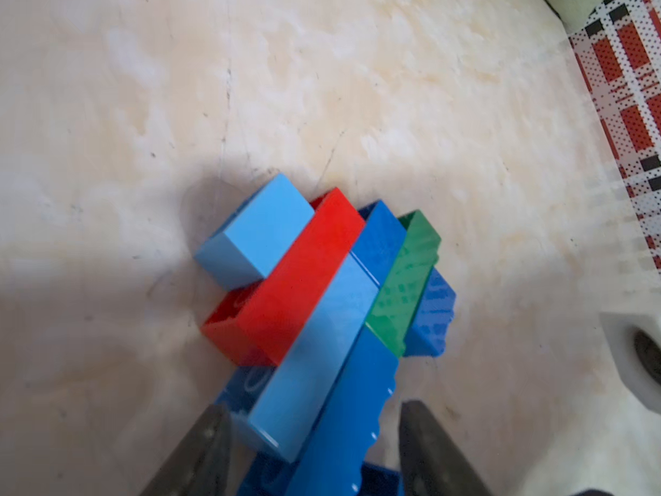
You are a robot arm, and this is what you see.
narrower than 2 inches, the blue brick located at (241,254)?
1: No
2: Yes
Answer: 2
wondering how long the blue brick located at (241,254) is
1: 1.6 inches
2: 0.4 inches
3: 0.8 inches
Answer: 1
